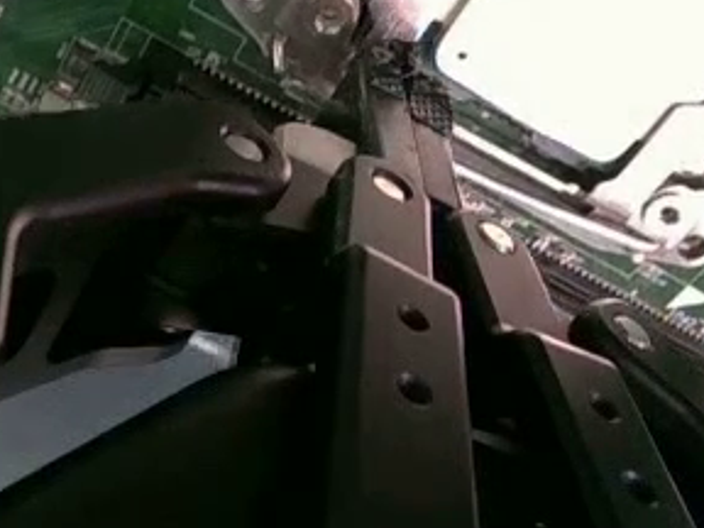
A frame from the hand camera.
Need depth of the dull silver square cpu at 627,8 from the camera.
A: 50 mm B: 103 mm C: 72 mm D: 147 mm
D: 147 mm
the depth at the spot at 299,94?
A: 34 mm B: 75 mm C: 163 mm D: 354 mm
C: 163 mm
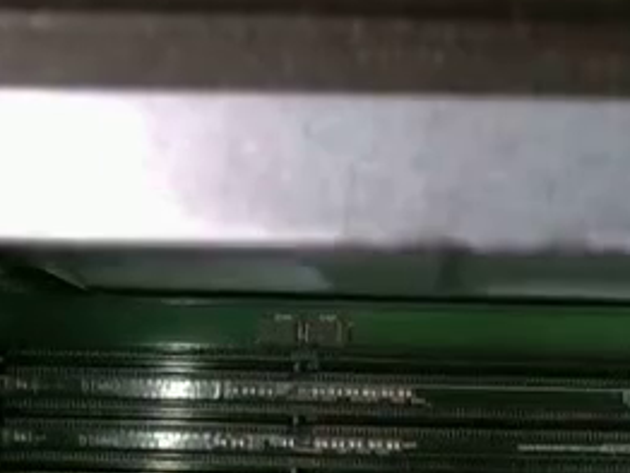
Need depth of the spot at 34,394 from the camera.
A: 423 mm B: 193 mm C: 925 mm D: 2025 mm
B: 193 mm
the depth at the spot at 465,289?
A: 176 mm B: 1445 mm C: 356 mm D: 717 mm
A: 176 mm
